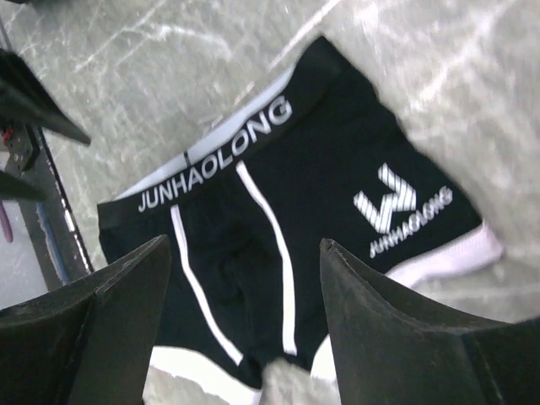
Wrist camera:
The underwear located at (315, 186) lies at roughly 25.9 cm from the camera.
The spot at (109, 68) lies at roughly 39.8 cm from the camera.
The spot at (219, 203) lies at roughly 30.9 cm from the camera.
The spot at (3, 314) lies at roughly 7.2 cm from the camera.
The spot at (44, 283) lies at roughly 52.0 cm from the camera.
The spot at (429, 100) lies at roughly 22.1 cm from the camera.
